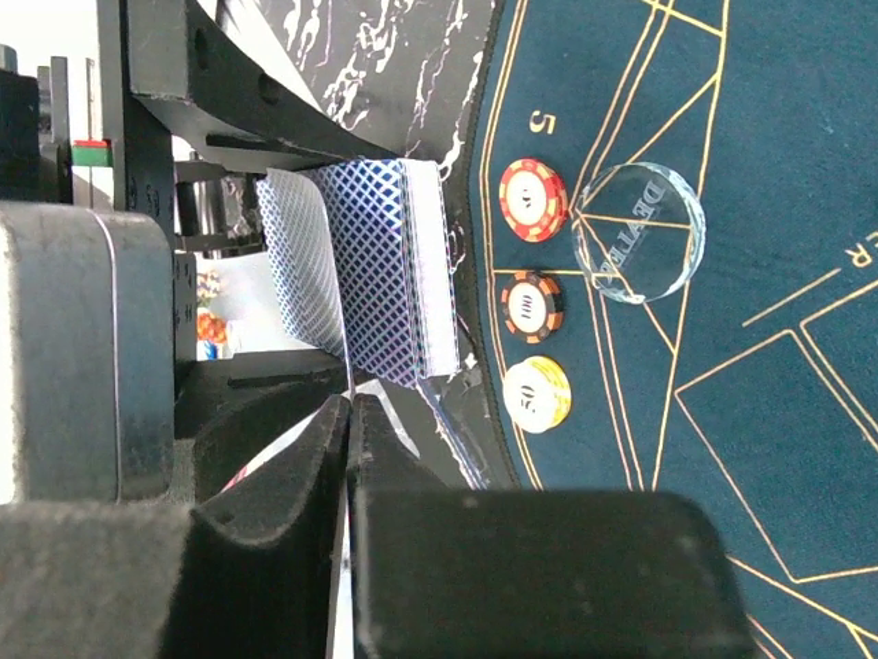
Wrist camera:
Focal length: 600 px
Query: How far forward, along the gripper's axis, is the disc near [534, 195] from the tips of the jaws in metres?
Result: 0.172 m along the approach axis.
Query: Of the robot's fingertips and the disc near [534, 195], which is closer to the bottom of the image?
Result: The robot's fingertips are nearer the bottom of the image than the disc near [534, 195].
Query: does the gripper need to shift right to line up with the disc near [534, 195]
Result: yes
